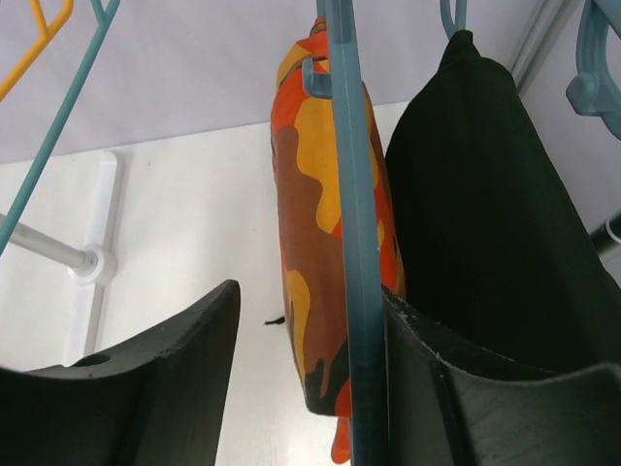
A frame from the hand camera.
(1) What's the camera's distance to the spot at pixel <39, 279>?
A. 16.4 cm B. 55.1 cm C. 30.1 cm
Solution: B.
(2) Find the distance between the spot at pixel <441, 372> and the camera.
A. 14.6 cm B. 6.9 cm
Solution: B.
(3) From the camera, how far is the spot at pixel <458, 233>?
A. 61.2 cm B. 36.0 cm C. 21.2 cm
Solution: C.
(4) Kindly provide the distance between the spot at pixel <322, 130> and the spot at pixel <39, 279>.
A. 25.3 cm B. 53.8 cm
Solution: B.
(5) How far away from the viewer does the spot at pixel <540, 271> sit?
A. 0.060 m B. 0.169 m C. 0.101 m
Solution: B.
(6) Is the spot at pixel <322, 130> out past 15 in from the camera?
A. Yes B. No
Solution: B.
